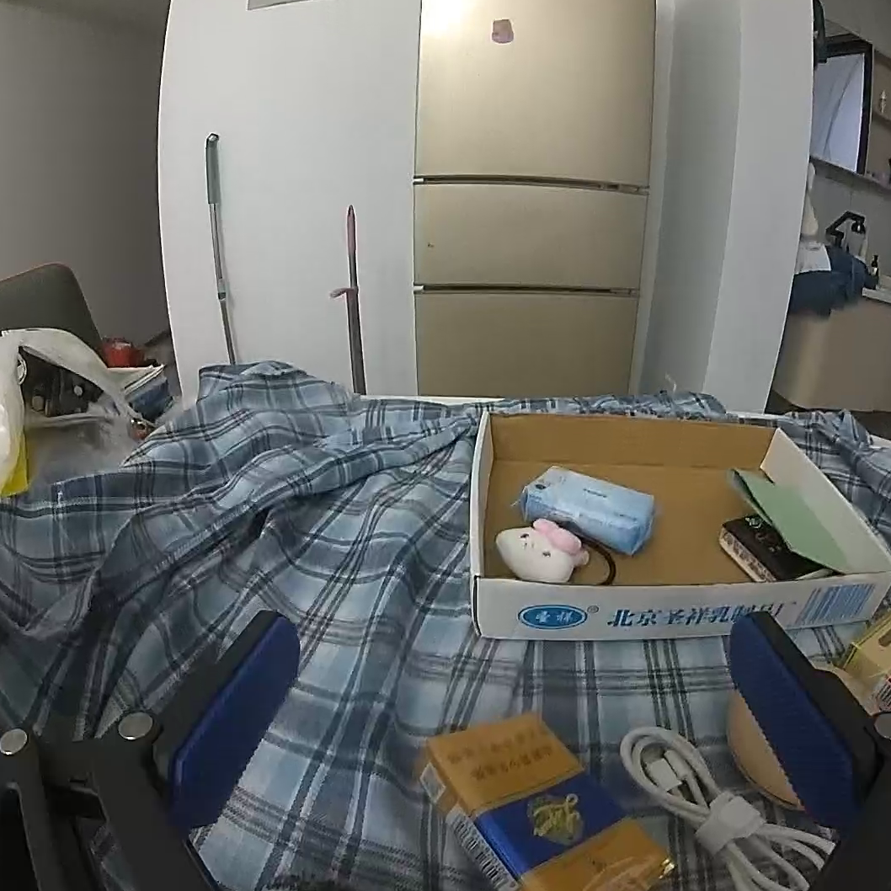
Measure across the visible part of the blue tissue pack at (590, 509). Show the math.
Actual span ≈ 8.0 cm
Edges: (524, 488), (652, 529)
Span in the image = √((652 - 524)² + (529 - 488)²) = 134 px
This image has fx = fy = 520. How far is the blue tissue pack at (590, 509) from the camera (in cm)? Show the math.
Depth = focal length · actual span / span in the image = 520 · 8.0 / 134 = 31.0 cm
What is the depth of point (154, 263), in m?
2.68
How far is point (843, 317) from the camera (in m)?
1.27
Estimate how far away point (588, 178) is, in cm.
100.8
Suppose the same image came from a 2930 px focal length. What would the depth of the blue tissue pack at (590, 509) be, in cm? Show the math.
Depth = focal length · actual span / span in the image = 2930 · 8.0 / 134 = 174.9 cm
